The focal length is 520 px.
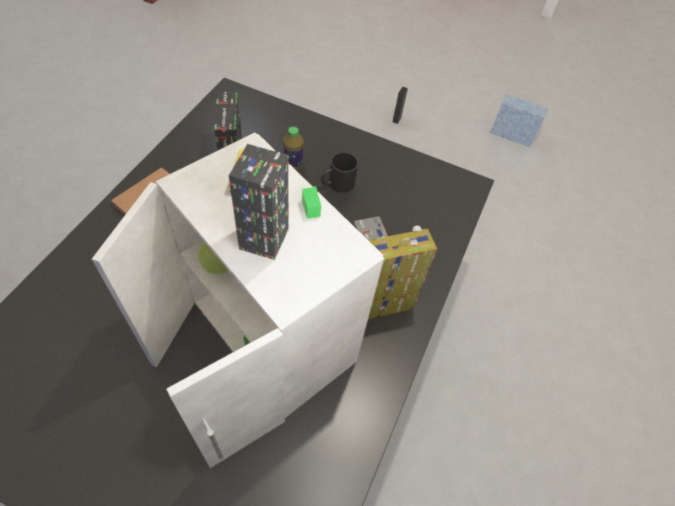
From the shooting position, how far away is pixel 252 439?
1.187 metres

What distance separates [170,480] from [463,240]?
1013 mm

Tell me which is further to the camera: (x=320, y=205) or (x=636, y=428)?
(x=636, y=428)

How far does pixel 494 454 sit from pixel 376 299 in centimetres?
91.2

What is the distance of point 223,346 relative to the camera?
4.358 ft

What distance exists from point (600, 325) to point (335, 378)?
4.598 feet

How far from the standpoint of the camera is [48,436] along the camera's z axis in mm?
1176

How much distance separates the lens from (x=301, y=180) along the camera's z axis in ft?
3.389

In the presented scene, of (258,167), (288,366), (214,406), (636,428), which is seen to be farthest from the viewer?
(636,428)

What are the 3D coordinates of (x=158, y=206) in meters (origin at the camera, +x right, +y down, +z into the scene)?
(-0.354, -0.092, 1.032)

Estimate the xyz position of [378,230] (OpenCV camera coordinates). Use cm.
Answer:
(12.0, -6.6, 153.8)

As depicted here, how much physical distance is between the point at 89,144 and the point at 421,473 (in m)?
2.100

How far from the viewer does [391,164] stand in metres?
1.733

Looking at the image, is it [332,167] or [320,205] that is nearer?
[320,205]

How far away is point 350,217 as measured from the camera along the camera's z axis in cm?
159.5

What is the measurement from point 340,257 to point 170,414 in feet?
2.010

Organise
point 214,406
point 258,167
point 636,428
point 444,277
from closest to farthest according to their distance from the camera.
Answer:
point 258,167
point 214,406
point 444,277
point 636,428

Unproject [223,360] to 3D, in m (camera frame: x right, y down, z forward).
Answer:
(-0.177, 0.167, 0.810)

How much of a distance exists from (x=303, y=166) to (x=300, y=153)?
6.5cm

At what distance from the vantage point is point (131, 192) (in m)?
1.556

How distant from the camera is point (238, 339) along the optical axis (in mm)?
1329

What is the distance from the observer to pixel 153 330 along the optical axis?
3.915 feet
